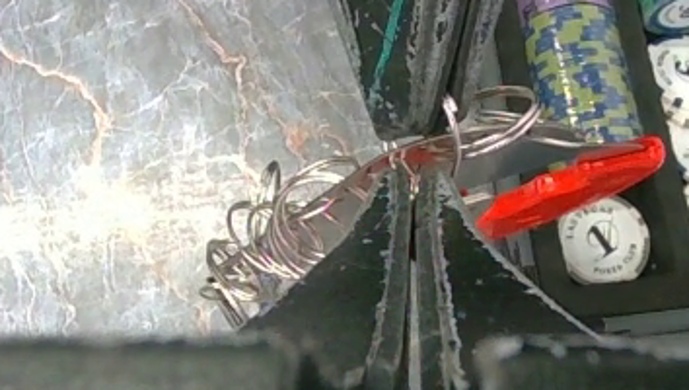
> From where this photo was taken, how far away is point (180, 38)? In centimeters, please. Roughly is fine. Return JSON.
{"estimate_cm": 40}
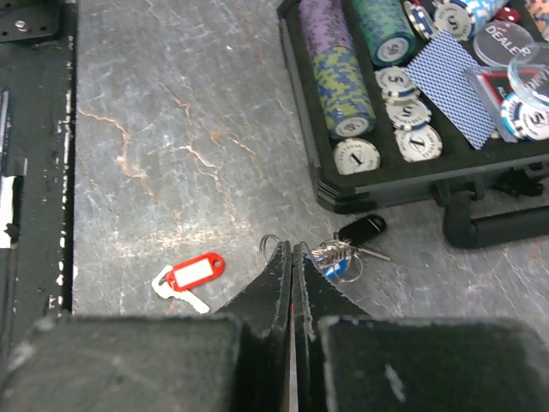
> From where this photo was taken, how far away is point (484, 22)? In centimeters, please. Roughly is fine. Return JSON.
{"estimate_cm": 31}
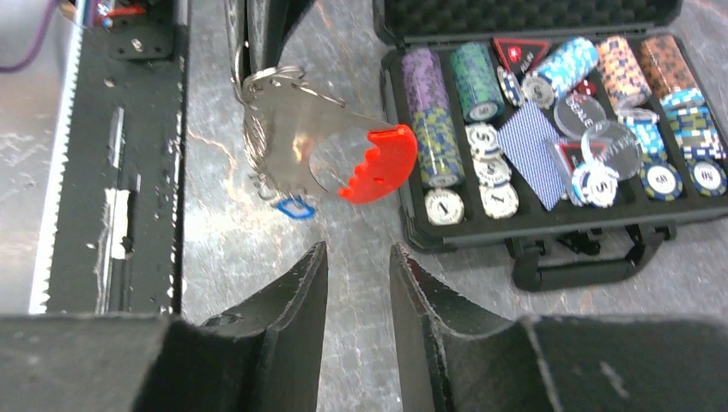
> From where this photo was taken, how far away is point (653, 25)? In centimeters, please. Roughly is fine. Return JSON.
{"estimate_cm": 40}
